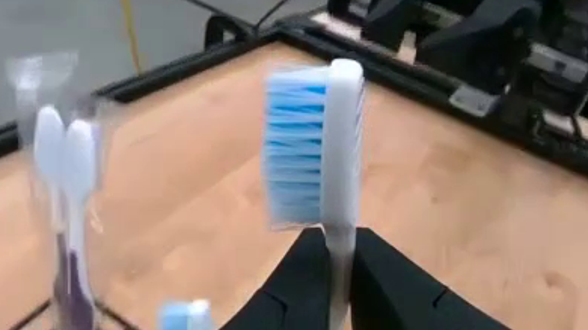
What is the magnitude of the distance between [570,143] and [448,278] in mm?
319

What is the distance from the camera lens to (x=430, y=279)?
0.079 meters

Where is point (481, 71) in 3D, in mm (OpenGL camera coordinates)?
(110, 55, -287)

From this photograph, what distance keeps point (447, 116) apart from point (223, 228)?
0.379 metres

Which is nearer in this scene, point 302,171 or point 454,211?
point 302,171

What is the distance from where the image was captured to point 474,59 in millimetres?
276

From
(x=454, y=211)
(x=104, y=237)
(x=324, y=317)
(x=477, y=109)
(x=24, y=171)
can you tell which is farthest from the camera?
(x=477, y=109)

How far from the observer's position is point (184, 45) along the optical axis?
2.625m

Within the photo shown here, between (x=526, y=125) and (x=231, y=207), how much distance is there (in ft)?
1.334

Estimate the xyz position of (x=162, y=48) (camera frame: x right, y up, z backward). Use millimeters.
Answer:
(-693, 609, -2544)

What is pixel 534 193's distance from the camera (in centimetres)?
55.5

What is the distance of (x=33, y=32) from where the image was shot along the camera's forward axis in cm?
243.6

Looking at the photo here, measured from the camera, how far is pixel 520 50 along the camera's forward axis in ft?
0.918

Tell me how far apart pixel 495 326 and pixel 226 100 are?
21.57 inches

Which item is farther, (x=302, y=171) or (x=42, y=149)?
(x=42, y=149)

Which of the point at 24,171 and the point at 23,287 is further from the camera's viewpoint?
the point at 24,171

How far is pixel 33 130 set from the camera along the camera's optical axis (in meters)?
0.198

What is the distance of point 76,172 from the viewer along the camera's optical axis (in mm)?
189

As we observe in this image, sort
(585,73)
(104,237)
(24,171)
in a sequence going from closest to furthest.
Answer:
(585,73), (104,237), (24,171)

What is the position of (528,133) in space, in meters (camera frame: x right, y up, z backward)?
(0.298, 0.040, -0.623)

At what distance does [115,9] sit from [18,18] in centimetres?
51.8

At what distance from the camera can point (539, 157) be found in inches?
24.47

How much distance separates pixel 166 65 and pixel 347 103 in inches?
21.58
